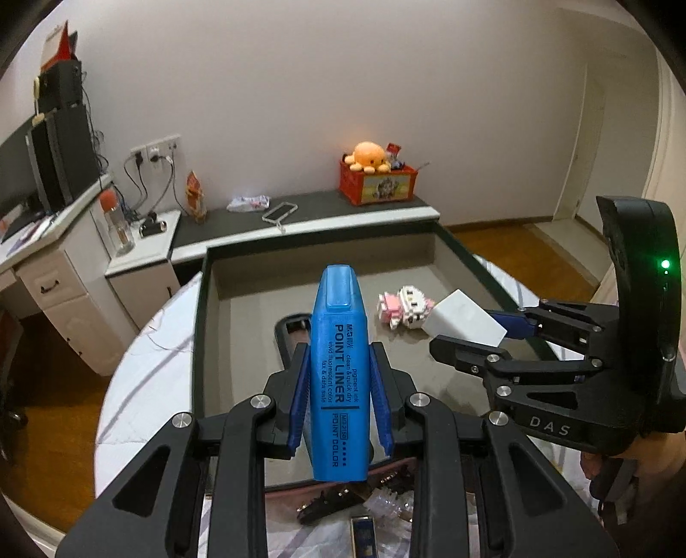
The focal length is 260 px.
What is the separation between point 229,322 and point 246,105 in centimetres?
103.5

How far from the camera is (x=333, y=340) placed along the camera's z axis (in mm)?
106

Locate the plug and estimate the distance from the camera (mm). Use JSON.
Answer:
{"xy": [463, 317], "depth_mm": 151}

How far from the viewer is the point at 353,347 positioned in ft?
0.343

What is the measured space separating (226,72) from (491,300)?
1167mm

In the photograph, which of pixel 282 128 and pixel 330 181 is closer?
pixel 282 128

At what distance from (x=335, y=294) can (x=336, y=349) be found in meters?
0.026

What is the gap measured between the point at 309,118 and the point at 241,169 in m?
0.382

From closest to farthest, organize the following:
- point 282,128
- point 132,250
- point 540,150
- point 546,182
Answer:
point 132,250 < point 282,128 < point 540,150 < point 546,182

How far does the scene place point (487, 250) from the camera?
1.715 meters

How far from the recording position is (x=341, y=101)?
3.293 ft

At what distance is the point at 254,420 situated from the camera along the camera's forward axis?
66mm

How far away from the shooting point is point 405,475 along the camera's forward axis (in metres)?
0.146

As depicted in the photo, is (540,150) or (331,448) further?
(540,150)

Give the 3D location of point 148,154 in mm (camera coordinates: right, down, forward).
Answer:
(-805, -546, 817)

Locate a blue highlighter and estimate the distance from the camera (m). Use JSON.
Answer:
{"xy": [338, 365], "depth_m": 0.100}

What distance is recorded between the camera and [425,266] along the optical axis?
0.332 m

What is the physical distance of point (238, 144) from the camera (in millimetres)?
981

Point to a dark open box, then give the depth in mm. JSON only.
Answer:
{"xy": [199, 326], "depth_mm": 184}

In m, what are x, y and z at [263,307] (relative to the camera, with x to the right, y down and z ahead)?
(-0.077, 0.027, 0.269)
